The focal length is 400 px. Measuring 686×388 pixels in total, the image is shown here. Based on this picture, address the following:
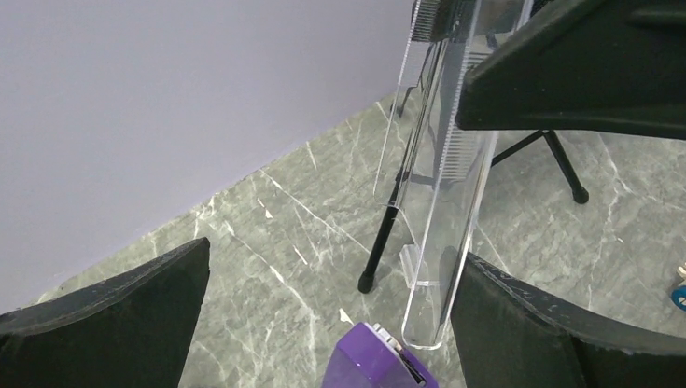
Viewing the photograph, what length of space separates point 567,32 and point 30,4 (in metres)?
0.479

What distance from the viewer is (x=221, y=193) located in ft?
2.089

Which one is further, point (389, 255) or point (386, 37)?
point (386, 37)

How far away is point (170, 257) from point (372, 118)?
61.2 cm

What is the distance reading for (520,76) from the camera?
84 mm

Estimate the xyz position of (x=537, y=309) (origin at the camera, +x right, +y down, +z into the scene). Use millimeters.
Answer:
(42, 25, 86)

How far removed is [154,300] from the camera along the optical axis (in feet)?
0.341

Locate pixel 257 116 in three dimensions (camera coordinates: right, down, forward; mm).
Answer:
(-129, -117, 606)

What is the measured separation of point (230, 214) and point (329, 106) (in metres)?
0.241

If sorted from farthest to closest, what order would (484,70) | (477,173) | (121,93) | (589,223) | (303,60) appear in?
(303,60)
(589,223)
(121,93)
(477,173)
(484,70)

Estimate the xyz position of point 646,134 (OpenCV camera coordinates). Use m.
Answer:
(0.067, -0.013, 0.089)

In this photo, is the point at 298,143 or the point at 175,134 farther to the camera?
the point at 298,143

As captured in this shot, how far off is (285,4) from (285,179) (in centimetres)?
25.1

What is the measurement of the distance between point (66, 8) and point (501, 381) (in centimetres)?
49.2

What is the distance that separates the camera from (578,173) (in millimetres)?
585

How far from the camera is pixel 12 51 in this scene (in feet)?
1.289

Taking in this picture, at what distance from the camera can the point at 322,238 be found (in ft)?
1.854

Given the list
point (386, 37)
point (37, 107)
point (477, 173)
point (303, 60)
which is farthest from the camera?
point (386, 37)

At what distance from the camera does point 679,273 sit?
1.513ft

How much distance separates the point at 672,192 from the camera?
54.8 cm

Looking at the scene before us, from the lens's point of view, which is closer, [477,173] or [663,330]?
[477,173]

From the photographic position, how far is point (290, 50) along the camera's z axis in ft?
1.889

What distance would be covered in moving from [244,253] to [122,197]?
0.184 meters
